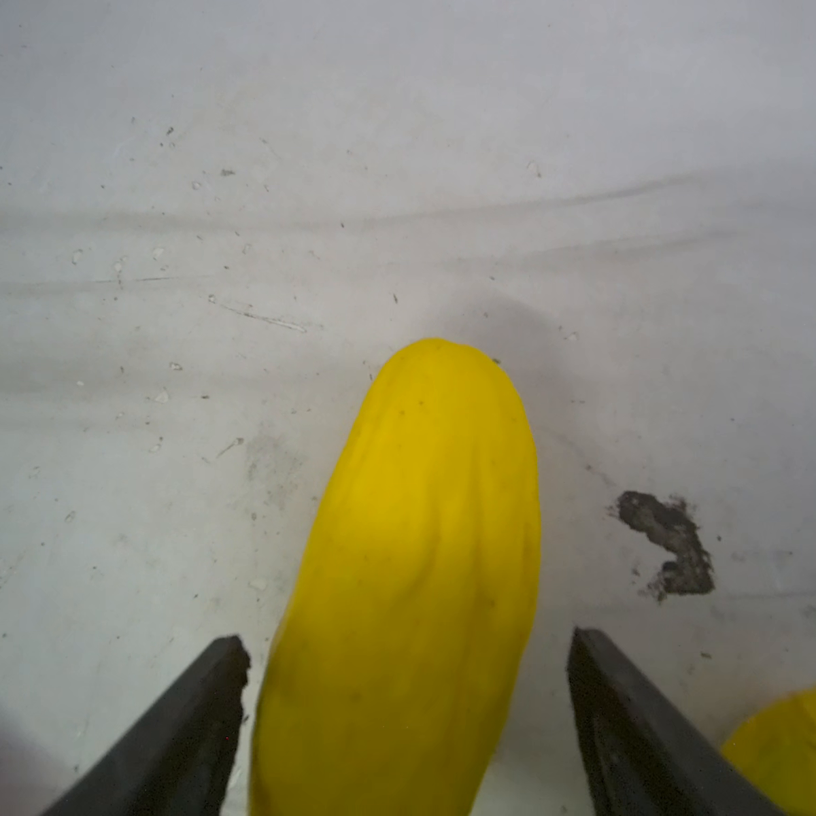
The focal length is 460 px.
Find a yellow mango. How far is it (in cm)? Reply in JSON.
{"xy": [408, 619], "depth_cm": 8.5}
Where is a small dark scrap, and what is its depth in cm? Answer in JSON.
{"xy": [685, 576], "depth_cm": 12.9}
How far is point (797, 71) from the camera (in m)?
0.17
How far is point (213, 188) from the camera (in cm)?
17.9
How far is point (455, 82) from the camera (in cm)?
18.3
